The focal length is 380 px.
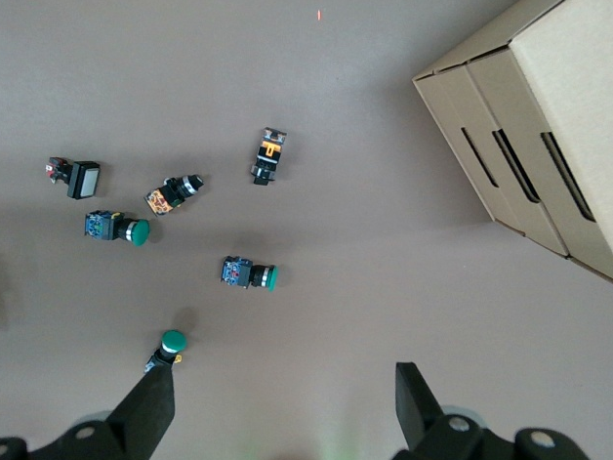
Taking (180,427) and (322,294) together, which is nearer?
(322,294)

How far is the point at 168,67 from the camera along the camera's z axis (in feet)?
1.62

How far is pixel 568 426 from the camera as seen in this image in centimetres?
66.8

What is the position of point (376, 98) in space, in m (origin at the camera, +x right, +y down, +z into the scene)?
(0.094, -0.178, 0.510)

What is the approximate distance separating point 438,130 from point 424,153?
37mm

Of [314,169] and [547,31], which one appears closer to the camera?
[547,31]

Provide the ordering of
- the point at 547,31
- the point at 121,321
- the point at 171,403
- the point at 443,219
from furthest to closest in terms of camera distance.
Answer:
1. the point at 121,321
2. the point at 443,219
3. the point at 547,31
4. the point at 171,403

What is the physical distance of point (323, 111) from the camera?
1.684 ft

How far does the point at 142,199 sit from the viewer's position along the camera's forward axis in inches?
21.35

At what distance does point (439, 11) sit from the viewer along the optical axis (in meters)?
0.48

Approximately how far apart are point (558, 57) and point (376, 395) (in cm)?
55.9

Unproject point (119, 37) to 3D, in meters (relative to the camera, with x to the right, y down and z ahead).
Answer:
(-0.240, -0.247, 0.484)

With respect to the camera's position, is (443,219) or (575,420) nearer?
(443,219)

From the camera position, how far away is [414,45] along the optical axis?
49.2cm

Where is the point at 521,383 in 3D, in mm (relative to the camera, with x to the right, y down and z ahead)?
(372, 265, 642)

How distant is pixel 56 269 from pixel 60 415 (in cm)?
27.3

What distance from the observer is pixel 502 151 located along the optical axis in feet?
1.26

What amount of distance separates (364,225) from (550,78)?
0.32 meters

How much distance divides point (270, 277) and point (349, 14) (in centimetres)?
37.1

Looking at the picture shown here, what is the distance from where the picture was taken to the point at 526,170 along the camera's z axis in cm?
36.1

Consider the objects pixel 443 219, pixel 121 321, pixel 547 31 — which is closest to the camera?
pixel 547 31

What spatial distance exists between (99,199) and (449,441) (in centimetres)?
56.5

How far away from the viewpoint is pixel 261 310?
595mm
